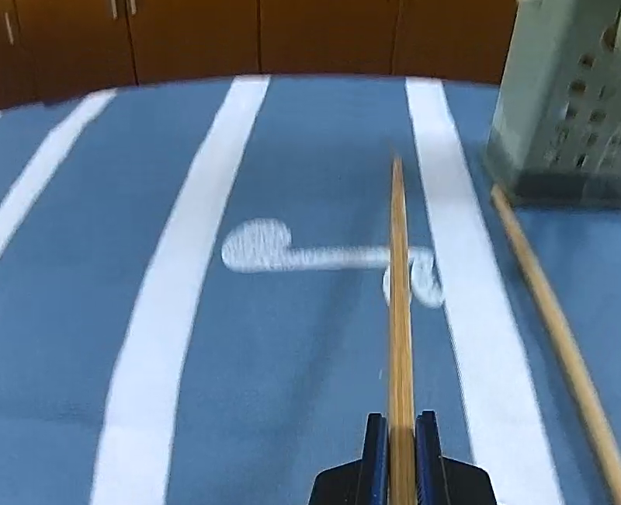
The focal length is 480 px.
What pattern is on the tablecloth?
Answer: White stripes on blue
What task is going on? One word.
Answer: Grasping
depth from camera for pixel (130, 182)
[cm] A rough figure will do.
Answer: 26 cm or so.
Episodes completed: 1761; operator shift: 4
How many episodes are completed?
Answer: 1761 episodes are completed.
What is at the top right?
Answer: It is a greenish container with holes in its side.
